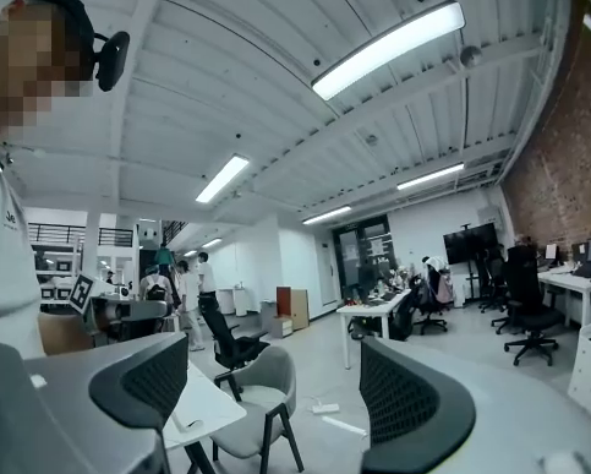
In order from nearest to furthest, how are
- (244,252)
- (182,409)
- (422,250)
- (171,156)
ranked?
(182,409), (171,156), (422,250), (244,252)

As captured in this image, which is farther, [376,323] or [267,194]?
[267,194]

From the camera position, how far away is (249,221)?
485.6cm

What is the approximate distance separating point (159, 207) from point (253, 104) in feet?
9.687

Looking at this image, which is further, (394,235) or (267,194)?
(394,235)

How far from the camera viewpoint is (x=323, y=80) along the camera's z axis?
1129 mm

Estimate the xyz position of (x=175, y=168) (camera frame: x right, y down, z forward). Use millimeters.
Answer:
(-1732, -1041, 2300)

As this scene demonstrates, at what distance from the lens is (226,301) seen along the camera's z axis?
15.978 feet

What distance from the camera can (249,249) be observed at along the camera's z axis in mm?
4958

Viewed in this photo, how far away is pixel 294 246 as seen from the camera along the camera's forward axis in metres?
4.591

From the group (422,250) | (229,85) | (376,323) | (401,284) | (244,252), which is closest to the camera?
(229,85)

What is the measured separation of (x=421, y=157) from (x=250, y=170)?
2.958 metres

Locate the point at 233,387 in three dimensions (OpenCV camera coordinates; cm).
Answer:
(-37.2, 96.7, 92.7)

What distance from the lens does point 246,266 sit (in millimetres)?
4962

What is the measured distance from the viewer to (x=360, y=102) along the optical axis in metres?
1.764

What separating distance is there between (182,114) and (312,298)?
4.530 meters

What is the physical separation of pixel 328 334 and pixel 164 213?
163.25 inches

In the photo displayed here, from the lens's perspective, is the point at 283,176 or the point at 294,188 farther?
the point at 294,188

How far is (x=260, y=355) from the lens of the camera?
3.421 feet

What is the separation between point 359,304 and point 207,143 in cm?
279.5

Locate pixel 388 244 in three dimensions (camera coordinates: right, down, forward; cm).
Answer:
(242.6, 17.4, 465.5)

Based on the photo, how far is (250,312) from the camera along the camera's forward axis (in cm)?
481.7

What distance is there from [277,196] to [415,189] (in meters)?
3.023
